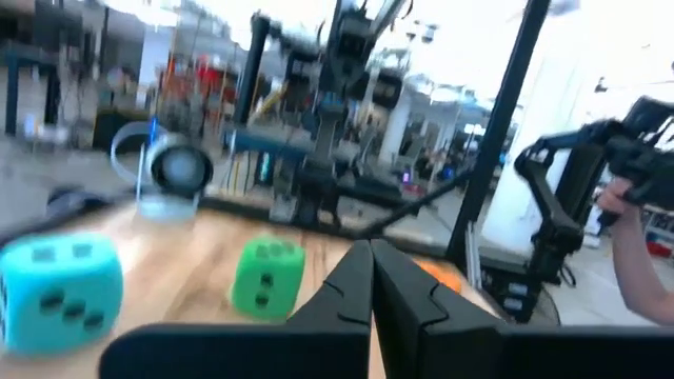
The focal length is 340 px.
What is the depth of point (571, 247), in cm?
76.1
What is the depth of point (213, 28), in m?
4.111
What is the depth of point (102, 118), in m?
3.892
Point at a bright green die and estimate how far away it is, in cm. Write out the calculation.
Location: (270, 268)
Endpoints: (237, 270), (299, 286)
Apparent span = sqrt((299 - 237)^2 + (286 - 270)^2) = 64 px
Physical span ≈ 7.6 cm
Depth = focal length * physical span / apparent span = 340 * 7.6 / 64 = 40.4 cm
